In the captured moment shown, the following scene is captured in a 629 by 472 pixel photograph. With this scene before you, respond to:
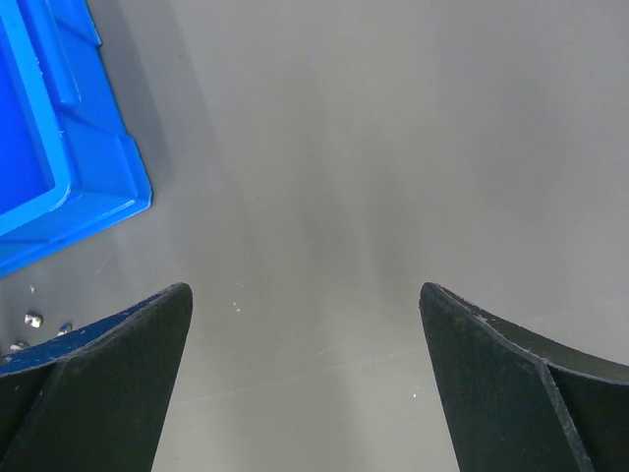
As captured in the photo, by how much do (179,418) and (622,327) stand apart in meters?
0.301

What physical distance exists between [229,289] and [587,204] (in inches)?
9.33

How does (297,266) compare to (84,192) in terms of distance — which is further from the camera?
(297,266)

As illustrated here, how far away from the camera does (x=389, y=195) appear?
0.253 metres

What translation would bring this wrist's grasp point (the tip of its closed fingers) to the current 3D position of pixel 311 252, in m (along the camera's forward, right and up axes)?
(0.116, 0.001, 0.011)

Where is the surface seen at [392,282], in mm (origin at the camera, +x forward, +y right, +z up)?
(253, 51, -28)

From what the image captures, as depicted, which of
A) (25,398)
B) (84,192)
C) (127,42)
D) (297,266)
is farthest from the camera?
(127,42)

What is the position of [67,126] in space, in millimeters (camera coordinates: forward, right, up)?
(227, -147, 67)

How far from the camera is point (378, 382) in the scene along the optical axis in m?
0.255

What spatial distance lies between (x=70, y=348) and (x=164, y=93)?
0.826ft

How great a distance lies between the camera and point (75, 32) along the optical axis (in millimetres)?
269

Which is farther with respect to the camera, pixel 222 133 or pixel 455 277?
pixel 222 133

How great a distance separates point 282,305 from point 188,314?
0.128 metres

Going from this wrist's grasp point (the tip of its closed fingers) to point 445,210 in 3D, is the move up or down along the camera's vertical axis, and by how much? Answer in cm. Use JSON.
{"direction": "up", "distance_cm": 3.8}

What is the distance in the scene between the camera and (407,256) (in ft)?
0.823

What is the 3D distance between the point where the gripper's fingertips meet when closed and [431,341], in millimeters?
50

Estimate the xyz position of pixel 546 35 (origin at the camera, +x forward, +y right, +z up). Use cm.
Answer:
(23.3, 14.2, 12.5)

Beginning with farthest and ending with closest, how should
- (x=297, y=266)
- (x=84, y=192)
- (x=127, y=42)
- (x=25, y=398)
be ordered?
(x=127, y=42), (x=297, y=266), (x=84, y=192), (x=25, y=398)

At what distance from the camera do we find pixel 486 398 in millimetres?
92

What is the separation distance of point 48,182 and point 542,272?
365mm

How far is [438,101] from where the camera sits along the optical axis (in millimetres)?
246

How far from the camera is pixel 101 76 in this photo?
28.7cm

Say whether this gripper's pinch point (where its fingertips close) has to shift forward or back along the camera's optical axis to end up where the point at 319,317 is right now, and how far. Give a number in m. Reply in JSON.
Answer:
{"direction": "forward", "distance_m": 0.114}

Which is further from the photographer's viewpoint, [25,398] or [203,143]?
[203,143]

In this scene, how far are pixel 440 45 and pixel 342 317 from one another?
0.618 ft

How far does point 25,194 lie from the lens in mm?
310

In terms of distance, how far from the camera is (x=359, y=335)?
0.258 meters
